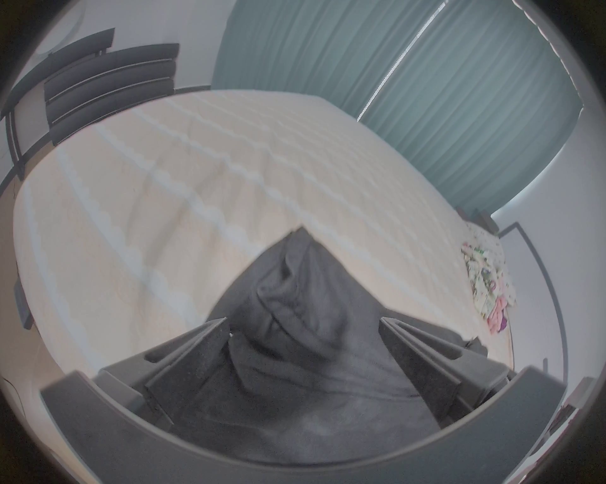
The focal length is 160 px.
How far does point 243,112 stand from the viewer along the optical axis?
0.952 ft

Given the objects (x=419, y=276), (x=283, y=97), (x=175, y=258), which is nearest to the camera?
(x=175, y=258)

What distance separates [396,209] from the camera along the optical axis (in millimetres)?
343

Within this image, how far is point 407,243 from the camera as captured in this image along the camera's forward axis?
28.5 cm

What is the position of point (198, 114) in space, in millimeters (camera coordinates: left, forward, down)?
(193, 226, -240)

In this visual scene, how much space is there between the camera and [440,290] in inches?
10.37

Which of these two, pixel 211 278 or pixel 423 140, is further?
pixel 423 140

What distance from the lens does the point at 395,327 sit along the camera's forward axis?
0.240 ft

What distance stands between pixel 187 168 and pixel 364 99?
1.556 metres

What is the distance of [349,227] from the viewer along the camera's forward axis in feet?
0.731

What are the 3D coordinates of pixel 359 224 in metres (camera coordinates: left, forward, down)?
(-0.088, 0.239, -0.027)

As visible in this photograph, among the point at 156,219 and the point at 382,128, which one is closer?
the point at 156,219

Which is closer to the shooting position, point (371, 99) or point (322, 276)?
point (322, 276)

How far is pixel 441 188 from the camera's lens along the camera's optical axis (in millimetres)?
1271

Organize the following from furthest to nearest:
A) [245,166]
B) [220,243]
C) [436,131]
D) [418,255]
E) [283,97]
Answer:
[436,131], [283,97], [418,255], [245,166], [220,243]

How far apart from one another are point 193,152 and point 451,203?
81.62 inches

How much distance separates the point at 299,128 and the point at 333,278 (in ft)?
1.230

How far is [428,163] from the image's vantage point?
1.177m

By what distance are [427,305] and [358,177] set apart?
0.930 ft

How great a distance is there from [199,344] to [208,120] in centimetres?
33.3

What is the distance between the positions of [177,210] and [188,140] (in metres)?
0.134

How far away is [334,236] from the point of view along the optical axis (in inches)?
7.90

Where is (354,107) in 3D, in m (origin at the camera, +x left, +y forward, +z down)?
(-0.450, 1.120, -1.150)
